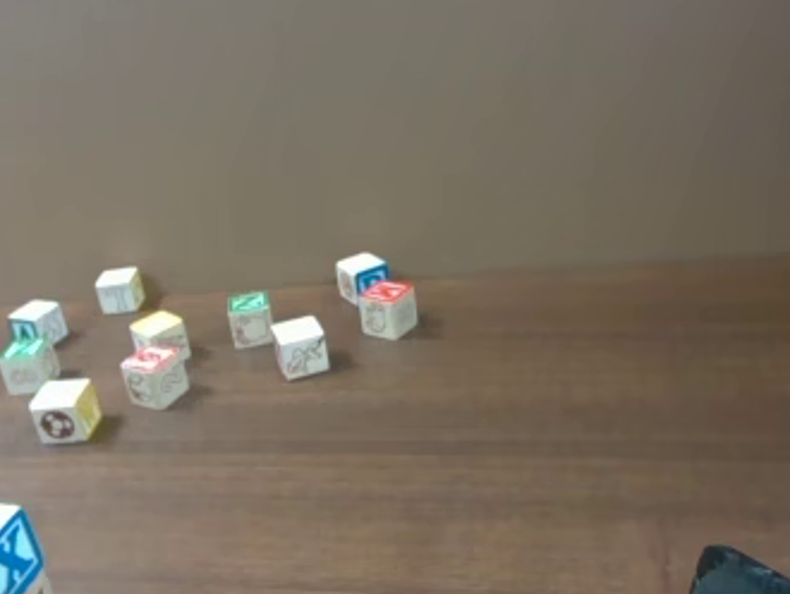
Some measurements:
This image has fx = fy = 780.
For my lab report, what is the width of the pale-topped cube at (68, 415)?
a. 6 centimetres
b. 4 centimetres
b
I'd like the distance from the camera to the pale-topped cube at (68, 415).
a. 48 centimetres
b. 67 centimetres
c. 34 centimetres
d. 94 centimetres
a
